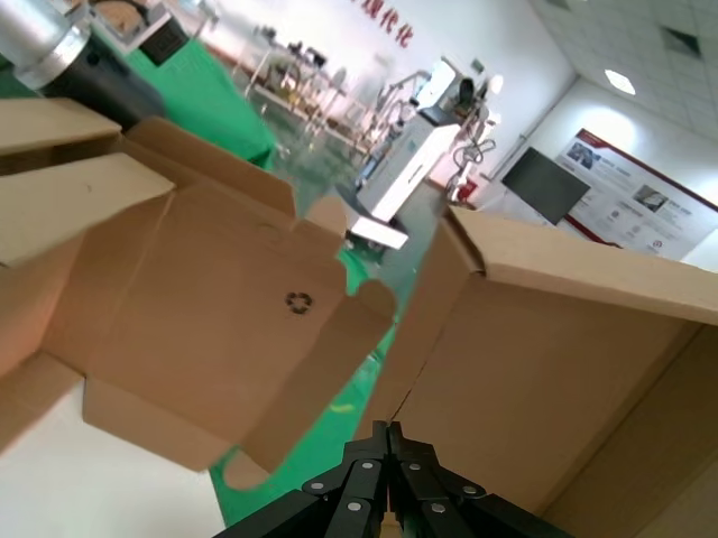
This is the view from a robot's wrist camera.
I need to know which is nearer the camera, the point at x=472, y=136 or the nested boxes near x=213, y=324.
The nested boxes near x=213, y=324.
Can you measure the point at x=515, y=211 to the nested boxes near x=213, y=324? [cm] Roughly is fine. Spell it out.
Six hundred eighty-two centimetres.
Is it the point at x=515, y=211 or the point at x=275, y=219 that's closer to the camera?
The point at x=275, y=219.
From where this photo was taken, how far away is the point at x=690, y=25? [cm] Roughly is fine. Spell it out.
Four hundred thirty-three centimetres.
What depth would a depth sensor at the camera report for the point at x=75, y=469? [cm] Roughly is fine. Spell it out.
Thirty-seven centimetres.
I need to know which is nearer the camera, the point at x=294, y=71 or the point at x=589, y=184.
The point at x=294, y=71.
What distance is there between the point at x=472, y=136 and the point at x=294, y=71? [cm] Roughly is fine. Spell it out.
Three hundred nine centimetres.
